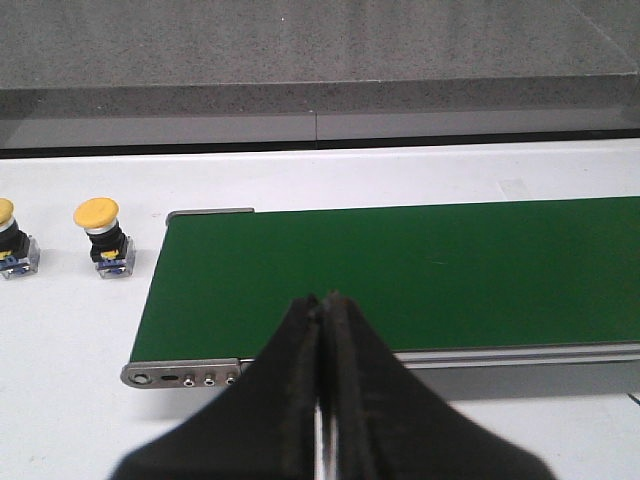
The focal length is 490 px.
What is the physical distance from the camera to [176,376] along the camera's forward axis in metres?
0.337

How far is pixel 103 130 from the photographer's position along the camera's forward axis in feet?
2.010

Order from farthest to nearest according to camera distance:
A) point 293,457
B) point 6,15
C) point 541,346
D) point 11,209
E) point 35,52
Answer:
point 6,15 > point 35,52 > point 11,209 > point 541,346 > point 293,457

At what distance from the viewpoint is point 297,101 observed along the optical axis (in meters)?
0.585

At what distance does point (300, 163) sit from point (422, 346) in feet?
1.079

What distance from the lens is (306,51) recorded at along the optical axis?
627 mm

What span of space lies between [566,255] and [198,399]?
316 mm

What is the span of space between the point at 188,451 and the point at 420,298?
0.324 meters

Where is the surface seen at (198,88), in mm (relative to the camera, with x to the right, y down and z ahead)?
(-142, -150, 570)

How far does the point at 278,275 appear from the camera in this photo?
0.391m

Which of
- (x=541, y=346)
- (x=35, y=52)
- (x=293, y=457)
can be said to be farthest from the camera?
(x=35, y=52)

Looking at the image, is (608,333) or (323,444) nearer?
(323,444)

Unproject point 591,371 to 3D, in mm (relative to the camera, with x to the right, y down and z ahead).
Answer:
(219, 124, 399)

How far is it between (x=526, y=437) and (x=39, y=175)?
589mm

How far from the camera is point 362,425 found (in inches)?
2.66

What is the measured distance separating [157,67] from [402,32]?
12.69 inches

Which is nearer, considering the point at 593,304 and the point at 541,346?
the point at 541,346

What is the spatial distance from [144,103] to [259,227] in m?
0.260

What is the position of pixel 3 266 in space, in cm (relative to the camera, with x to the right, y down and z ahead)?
(-30.1, 4.6, 46.9)

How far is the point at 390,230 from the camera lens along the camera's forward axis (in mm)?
425

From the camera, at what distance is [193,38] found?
0.661 m

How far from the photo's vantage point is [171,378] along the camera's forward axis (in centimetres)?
33.8

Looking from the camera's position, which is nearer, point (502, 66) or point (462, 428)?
point (462, 428)
